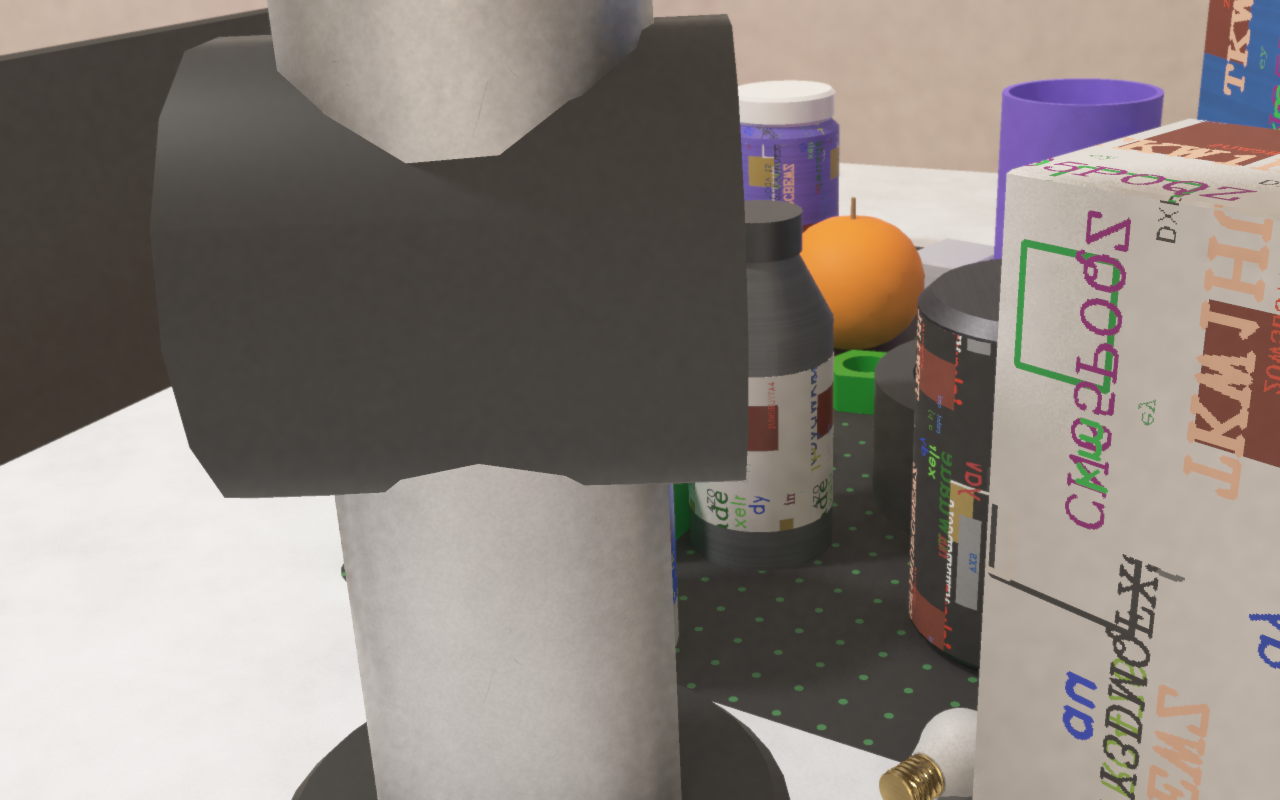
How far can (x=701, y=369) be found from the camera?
228mm

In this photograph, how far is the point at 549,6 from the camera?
22.0 cm

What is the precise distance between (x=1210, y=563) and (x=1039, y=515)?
1.55 inches

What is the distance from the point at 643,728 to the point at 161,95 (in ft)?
2.117

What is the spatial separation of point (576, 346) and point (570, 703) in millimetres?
79

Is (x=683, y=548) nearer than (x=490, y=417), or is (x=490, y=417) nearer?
(x=490, y=417)

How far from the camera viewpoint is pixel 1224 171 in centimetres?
27.1

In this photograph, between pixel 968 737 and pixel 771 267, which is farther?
pixel 771 267

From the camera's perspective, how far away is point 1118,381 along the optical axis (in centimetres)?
27.4

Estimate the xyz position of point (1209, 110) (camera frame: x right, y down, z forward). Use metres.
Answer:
(0.161, -0.082, 0.392)

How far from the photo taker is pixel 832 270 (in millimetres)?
635

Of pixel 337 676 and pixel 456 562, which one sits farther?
pixel 337 676

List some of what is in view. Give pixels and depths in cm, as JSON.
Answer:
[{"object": "bottle", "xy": [781, 412], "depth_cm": 45.1}]

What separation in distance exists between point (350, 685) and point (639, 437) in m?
0.219

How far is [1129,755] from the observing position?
298 millimetres

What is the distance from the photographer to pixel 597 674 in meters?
0.268

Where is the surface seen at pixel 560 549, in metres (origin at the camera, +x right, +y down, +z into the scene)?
(-0.015, 0.027, 0.254)

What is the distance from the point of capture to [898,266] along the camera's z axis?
2.088 ft
